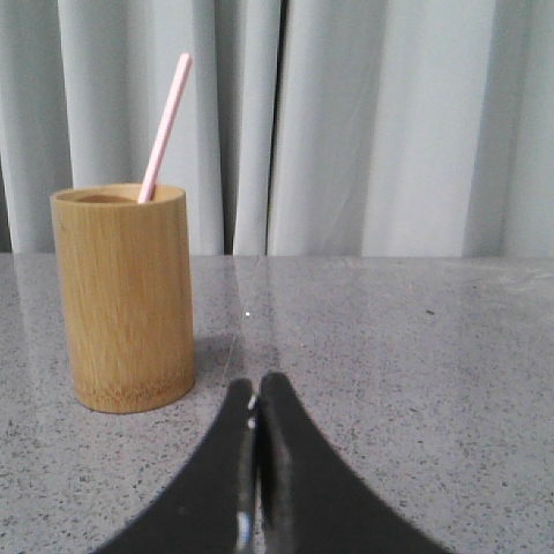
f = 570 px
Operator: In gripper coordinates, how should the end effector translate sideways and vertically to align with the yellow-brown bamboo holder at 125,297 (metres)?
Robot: Left 0.079m / down 0.062m
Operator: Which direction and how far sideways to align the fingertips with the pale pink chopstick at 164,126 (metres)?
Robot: Left 0.067m
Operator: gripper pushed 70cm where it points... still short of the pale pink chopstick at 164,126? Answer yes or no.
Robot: No
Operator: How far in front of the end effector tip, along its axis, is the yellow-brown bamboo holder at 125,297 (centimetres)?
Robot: Around 20.1cm
